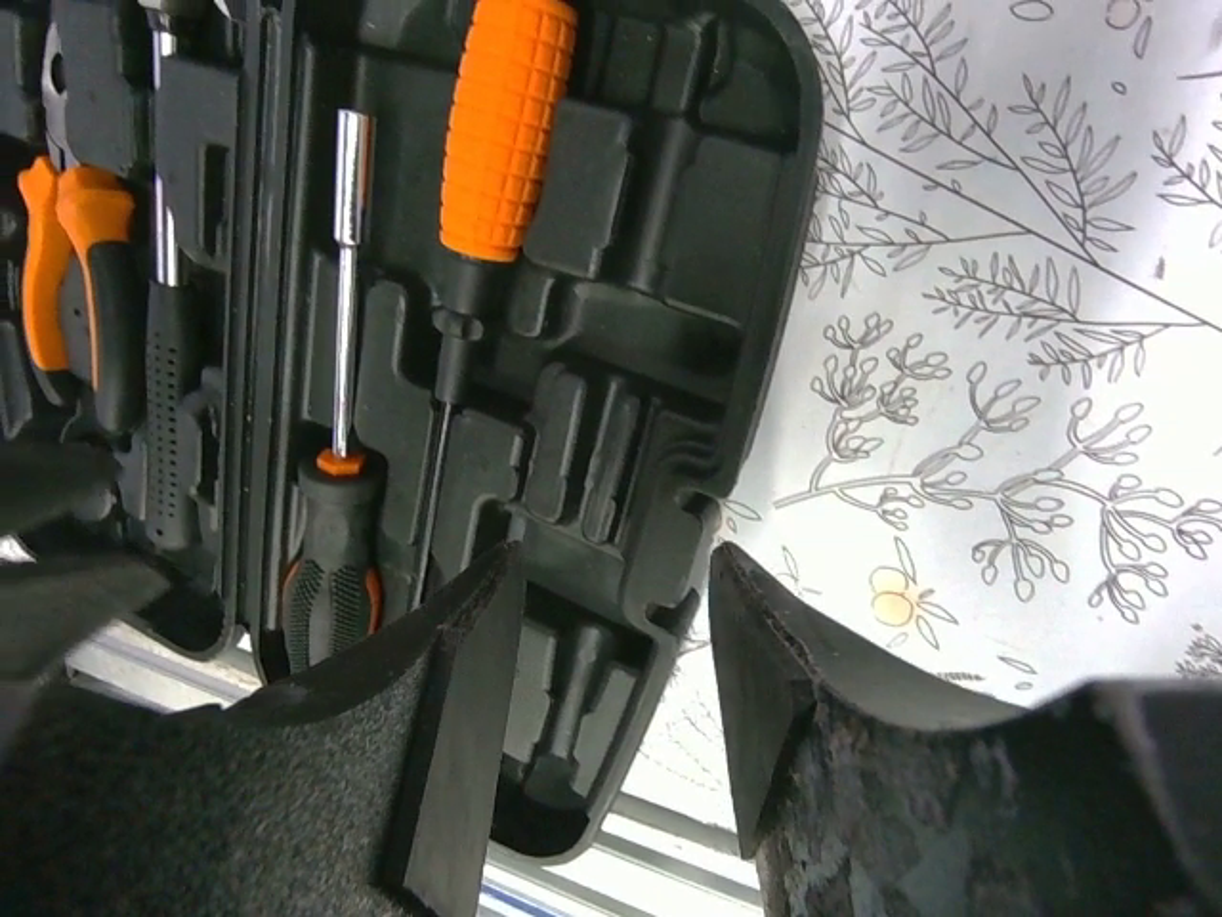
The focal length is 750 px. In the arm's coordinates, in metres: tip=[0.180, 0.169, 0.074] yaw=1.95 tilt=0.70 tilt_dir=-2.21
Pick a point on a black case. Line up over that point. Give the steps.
Black case: at (604, 428)
Where the gripper would land: (677, 504)
Offset right in the image ≈ -0.025 m
Offset up in the image ≈ 0.014 m
Image right, in the arm's axes = (cos(yaw), sin(yaw)) = (cos(1.95), sin(1.95)) = (-0.370, 0.929)
Image up, in the arm's axes = (-sin(yaw), cos(yaw)) = (-0.929, -0.370)
Move = offset right · image right + offset up · image up = -0.025 · (-0.370, 0.929) + 0.014 · (-0.929, -0.370) = (-0.004, -0.028) m
New position = tip + move = (0.180, 0.169) + (-0.004, -0.028) = (0.176, 0.141) m
Length of the move = √((-0.004)² + (-0.028)²) = 0.028 m
Lined up already (within 0.02 m)? 0.028 ≥ 0.02, so no
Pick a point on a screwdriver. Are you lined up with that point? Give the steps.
Screwdriver: at (520, 39)
Where the gripper would land: (677, 504)
Offset right in the image ≈ -0.040 m
Offset up in the image ≈ 0.105 m
Image right, in the arm's axes = (cos(yaw), sin(yaw)) = (cos(1.95), sin(1.95)) = (-0.370, 0.929)
Image up, in the arm's axes = (-sin(yaw), cos(yaw)) = (-0.929, -0.370)
Move = offset right · image right + offset up · image up = -0.040 · (-0.370, 0.929) + 0.105 · (-0.929, -0.370) = (-0.083, -0.076) m
New position = tip + move = (0.180, 0.169) + (-0.083, -0.076) = (0.097, 0.093) m
Length of the move = √((-0.083)² + (-0.076)²) = 0.113 m
Lined up (within 0.02 m)? 0.113 ≥ 0.02, so no
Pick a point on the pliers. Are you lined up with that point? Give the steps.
Pliers: at (79, 205)
Where the gripper would land: (677, 504)
Offset right in the image ≈ -0.215 m
Offset up in the image ≈ 0.075 m
Image right, in the arm's axes = (cos(yaw), sin(yaw)) = (cos(1.95), sin(1.95)) = (-0.370, 0.929)
Image up, in the arm's axes = (-sin(yaw), cos(yaw)) = (-0.929, -0.370)
Move = offset right · image right + offset up · image up = -0.215 · (-0.370, 0.929) + 0.075 · (-0.929, -0.370) = (0.010, -0.227) m
New position = tip + move = (0.180, 0.169) + (0.010, -0.227) = (0.190, -0.058) m
Length of the move = √(0.010² + (-0.227)²) = 0.227 m
Lined up (within 0.02 m)? 0.227 ≥ 0.02, so no
